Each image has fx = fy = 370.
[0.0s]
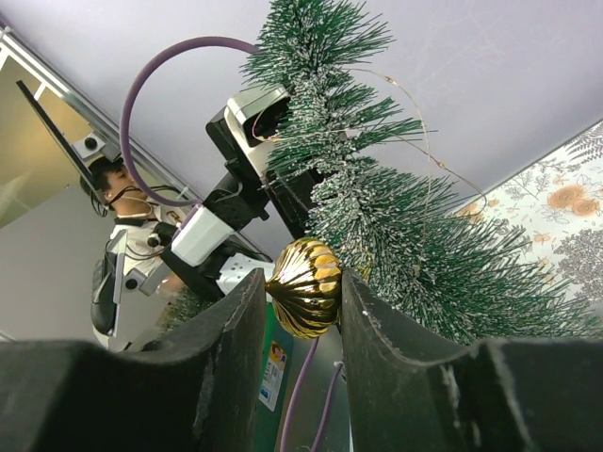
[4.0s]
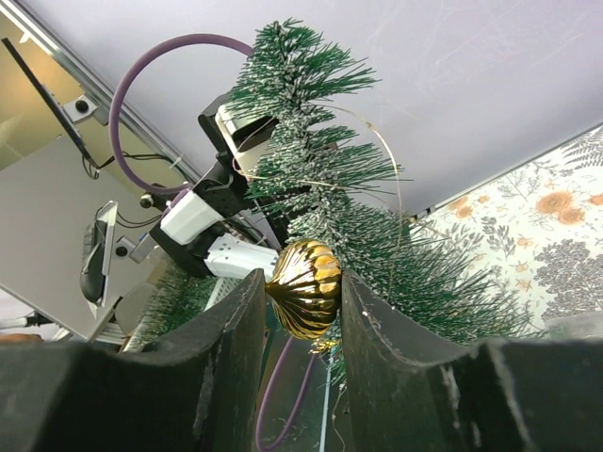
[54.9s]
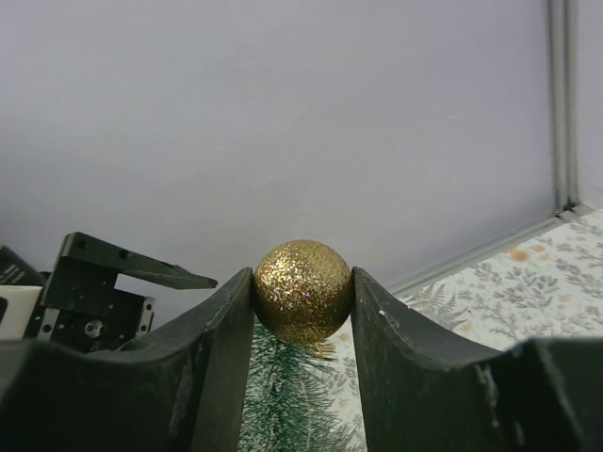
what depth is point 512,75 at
about 62.9 centimeters
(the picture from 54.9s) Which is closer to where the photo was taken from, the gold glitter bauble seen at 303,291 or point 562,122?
the gold glitter bauble seen at 303,291
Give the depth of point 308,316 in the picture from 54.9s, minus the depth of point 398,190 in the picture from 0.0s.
-6.9 centimeters
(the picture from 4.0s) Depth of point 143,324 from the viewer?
about 70.4 centimeters
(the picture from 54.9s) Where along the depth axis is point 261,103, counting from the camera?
about 59.3 centimeters
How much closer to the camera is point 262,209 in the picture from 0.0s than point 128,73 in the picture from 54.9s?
12.3 centimeters
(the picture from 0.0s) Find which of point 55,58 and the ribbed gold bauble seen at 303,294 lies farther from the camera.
point 55,58
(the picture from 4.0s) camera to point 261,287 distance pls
about 11.7 centimeters
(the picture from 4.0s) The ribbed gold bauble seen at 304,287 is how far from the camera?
about 13.5 centimeters
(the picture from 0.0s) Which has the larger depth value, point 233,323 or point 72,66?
point 72,66
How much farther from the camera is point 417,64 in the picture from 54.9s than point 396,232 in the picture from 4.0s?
39.8 centimeters
